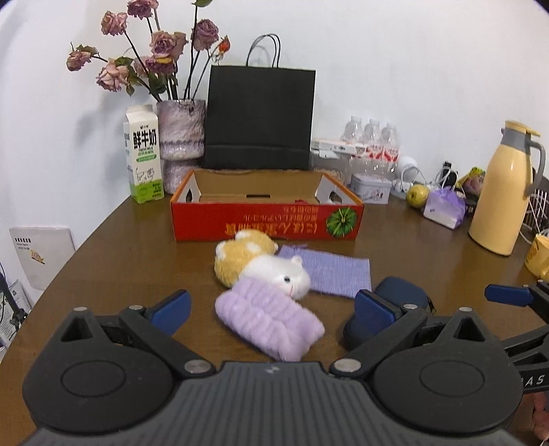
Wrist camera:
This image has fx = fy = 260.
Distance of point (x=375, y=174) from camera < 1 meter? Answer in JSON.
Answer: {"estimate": true}
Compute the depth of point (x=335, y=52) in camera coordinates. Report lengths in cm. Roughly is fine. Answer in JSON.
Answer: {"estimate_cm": 58}
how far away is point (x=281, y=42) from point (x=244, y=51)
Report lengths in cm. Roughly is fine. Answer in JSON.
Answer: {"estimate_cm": 11}
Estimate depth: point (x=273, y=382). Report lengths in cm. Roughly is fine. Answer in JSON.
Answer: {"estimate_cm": 5}
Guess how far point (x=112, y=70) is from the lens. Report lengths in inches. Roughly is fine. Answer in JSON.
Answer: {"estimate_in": 14}
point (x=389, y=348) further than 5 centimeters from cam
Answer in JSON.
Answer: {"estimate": true}
